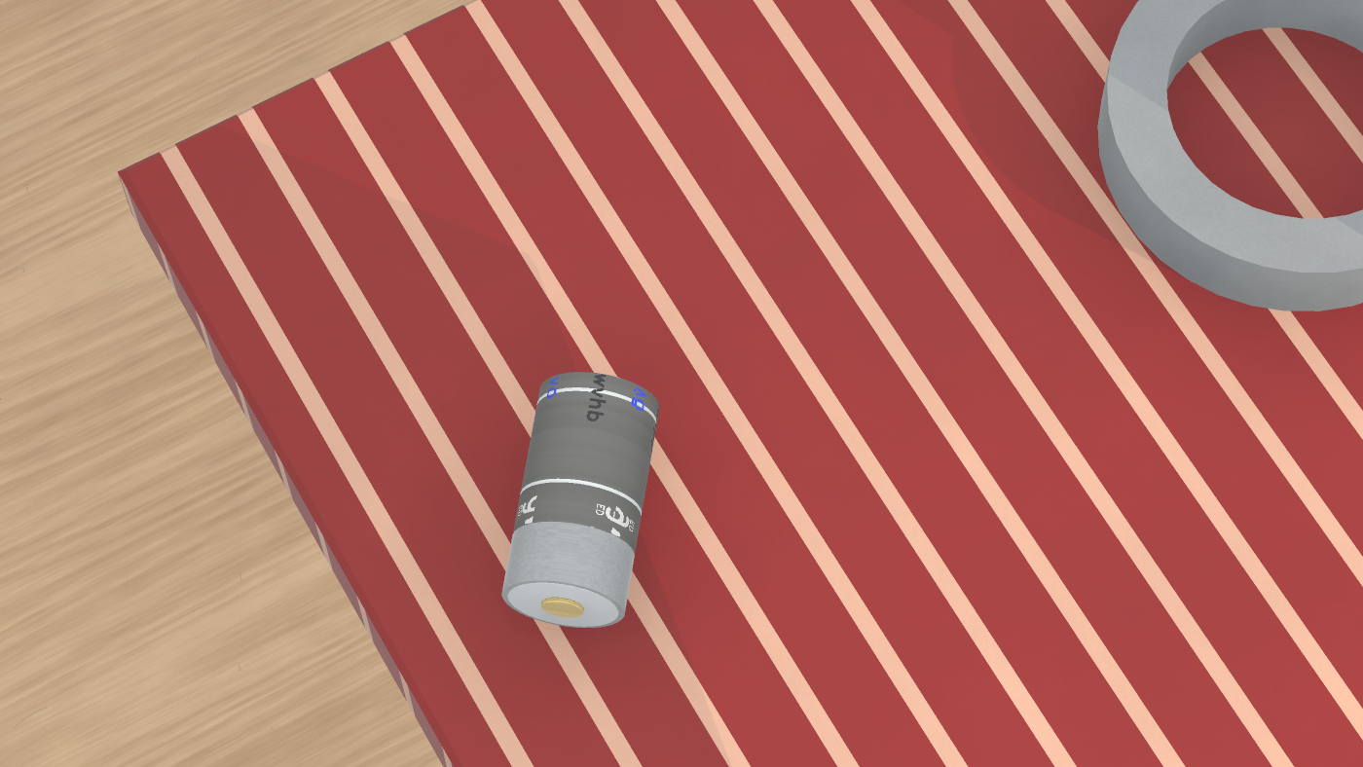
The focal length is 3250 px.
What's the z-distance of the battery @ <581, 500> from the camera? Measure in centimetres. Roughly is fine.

Looks like 85cm.

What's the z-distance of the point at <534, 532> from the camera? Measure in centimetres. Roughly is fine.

Looks like 85cm.

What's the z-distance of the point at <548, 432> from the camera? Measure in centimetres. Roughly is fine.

Looks like 87cm.

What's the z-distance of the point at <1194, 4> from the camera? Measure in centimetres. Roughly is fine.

Looks like 93cm.

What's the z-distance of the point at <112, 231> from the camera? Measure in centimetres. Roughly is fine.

Looks like 172cm.

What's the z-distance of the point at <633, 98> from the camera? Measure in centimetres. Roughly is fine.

Looks like 94cm.

